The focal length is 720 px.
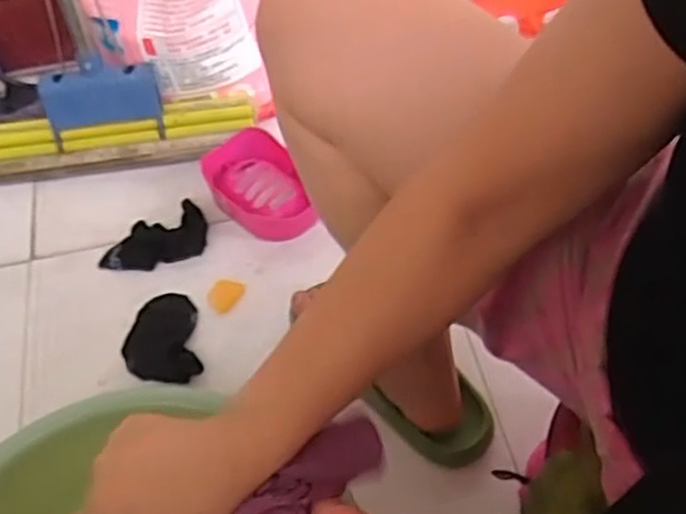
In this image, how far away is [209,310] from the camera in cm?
82.4

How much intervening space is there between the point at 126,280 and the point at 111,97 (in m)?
0.223

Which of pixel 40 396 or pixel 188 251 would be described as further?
pixel 188 251

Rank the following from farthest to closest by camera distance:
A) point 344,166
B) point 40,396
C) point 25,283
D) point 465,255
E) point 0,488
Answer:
point 25,283 → point 40,396 → point 0,488 → point 344,166 → point 465,255

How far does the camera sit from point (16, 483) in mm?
600

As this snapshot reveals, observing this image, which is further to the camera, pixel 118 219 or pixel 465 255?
pixel 118 219

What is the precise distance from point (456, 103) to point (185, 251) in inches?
17.52

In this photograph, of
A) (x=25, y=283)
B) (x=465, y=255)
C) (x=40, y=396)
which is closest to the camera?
(x=465, y=255)

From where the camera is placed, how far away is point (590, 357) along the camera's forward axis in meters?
0.440

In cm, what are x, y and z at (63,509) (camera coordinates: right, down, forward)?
(-24.6, 22.2, 63.6)

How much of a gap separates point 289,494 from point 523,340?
0.701ft

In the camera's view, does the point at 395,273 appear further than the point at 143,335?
No

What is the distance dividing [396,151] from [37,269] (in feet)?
1.742

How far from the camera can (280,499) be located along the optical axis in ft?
1.344

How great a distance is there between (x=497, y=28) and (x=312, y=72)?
0.138 metres

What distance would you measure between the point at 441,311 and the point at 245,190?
51.9 cm

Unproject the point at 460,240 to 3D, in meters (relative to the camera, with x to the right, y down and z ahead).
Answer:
(0.063, -0.009, 0.390)

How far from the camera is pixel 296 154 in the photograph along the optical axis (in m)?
0.531

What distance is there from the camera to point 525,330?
52.1 cm

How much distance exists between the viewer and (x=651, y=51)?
28.6 cm

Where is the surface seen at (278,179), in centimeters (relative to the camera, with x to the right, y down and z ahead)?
(-8.0, -9.6, 89.6)

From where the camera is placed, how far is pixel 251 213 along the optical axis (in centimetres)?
86.4

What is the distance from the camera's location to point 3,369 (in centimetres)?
78.2
